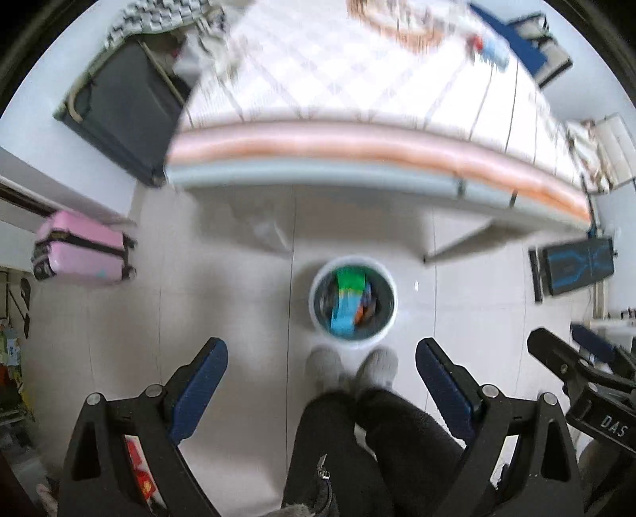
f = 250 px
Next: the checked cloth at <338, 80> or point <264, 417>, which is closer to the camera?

the checked cloth at <338, 80>

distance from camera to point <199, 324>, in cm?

about 86.6 cm

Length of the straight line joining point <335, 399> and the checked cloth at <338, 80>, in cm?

about 79.0 cm

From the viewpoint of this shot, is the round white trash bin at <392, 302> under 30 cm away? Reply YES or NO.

NO

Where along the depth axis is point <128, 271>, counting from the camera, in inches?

about 34.0 in

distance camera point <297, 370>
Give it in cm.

about 85.4 cm

